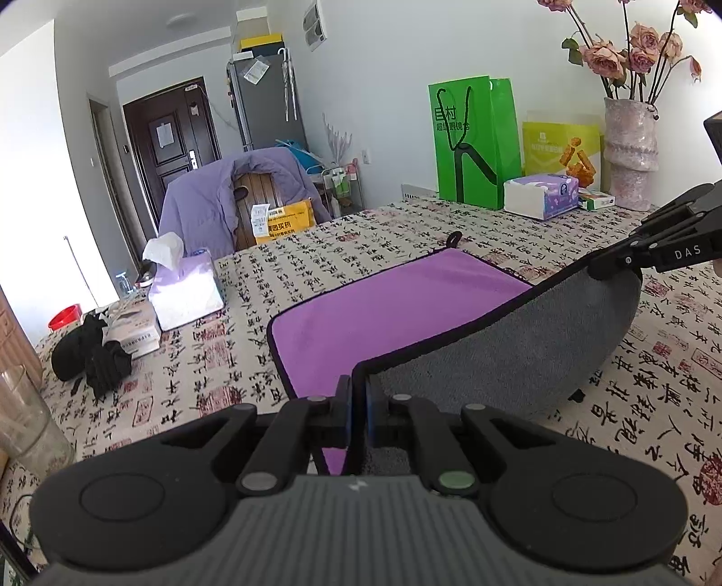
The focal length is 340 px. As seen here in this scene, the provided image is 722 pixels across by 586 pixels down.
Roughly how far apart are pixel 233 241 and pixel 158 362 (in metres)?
0.703

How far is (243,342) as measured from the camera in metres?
0.376

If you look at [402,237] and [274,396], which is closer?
[274,396]

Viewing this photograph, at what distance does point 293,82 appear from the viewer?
8.575ft

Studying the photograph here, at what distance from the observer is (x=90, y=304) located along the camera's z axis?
221.1cm

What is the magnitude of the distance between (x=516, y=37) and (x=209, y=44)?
14.716 ft

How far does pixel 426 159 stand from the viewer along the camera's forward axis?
142.3 cm

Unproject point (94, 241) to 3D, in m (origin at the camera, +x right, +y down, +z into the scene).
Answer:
(-2.103, -0.465, 2.045)

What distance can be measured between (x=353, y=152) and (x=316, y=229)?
163.0 cm

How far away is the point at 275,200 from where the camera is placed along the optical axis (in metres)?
1.063

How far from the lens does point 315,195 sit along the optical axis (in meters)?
1.124

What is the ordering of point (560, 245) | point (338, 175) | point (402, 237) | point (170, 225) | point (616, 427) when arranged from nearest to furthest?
point (616, 427) → point (560, 245) → point (402, 237) → point (170, 225) → point (338, 175)

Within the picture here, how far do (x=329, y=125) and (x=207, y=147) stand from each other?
2703 mm

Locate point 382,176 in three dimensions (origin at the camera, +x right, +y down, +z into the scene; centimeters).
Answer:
(13.6, -72.1, 188.3)

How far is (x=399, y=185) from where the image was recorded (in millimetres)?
1737

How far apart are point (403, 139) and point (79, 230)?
246.6 centimetres

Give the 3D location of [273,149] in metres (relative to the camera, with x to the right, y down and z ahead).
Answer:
(-0.287, -0.505, 1.025)

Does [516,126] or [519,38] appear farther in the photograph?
[519,38]

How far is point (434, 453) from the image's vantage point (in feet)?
0.221

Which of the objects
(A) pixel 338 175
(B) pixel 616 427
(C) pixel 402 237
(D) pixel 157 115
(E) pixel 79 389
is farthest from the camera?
(D) pixel 157 115

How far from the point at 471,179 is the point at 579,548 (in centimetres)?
71.6

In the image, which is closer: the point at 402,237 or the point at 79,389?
the point at 79,389

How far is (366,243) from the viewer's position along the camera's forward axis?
0.582 metres
